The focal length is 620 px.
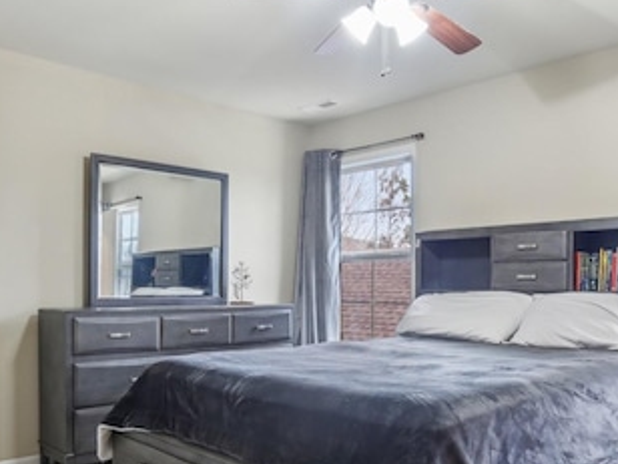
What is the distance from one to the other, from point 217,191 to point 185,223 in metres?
0.39

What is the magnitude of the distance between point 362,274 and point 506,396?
3.21 m

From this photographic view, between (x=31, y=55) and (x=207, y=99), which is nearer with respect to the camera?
(x=31, y=55)

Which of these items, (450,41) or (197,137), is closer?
(450,41)

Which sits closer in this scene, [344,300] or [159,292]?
[159,292]

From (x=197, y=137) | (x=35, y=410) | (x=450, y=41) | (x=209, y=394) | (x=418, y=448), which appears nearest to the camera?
(x=418, y=448)

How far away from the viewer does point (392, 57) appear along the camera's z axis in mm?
3942

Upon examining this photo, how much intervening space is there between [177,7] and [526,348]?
246 cm

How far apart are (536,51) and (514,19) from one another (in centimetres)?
51

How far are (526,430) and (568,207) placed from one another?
239 cm

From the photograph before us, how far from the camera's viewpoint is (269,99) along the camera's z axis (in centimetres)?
477

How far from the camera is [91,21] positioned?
3471 millimetres

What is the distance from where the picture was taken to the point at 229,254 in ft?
16.0

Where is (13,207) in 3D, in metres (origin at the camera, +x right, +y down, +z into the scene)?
(-1.78, -0.13, 3.84)

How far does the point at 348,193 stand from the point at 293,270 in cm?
79

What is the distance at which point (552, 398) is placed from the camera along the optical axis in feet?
6.42

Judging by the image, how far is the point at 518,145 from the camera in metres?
4.10

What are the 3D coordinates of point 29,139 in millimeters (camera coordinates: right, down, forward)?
(-1708, -546, 3946)

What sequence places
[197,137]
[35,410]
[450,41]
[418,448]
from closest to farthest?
1. [418,448]
2. [450,41]
3. [35,410]
4. [197,137]

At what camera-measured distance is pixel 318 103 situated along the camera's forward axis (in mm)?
4879

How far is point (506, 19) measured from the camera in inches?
131

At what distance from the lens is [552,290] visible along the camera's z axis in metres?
3.54

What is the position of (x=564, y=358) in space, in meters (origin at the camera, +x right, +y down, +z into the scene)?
(1.11, 0.55, 2.58)
